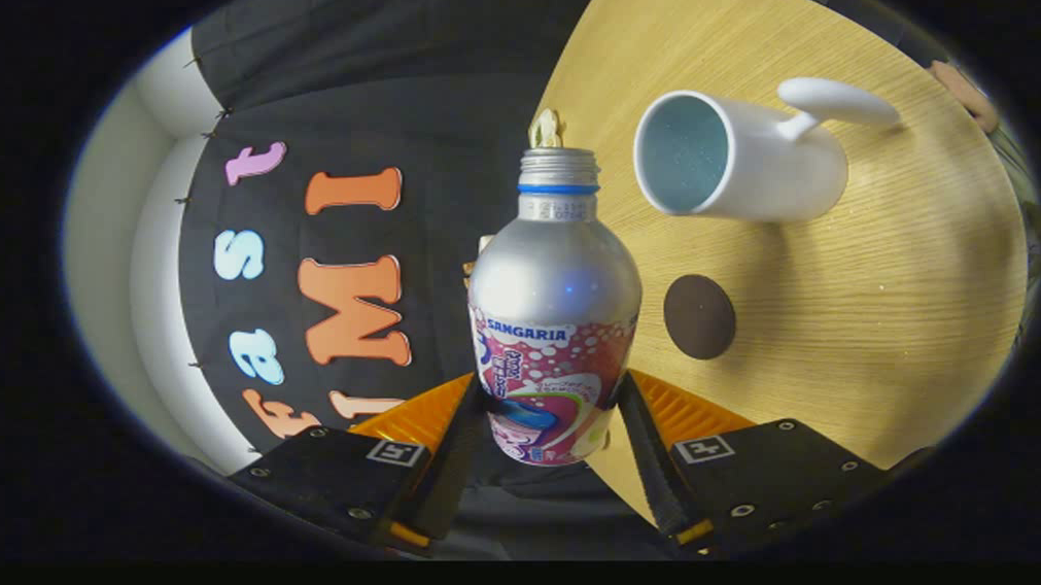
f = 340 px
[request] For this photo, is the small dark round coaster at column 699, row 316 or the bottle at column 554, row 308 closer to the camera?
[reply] bottle
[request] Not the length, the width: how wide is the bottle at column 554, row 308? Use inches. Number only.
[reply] 2.2
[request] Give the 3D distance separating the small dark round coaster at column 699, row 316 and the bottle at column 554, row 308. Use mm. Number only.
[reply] 166
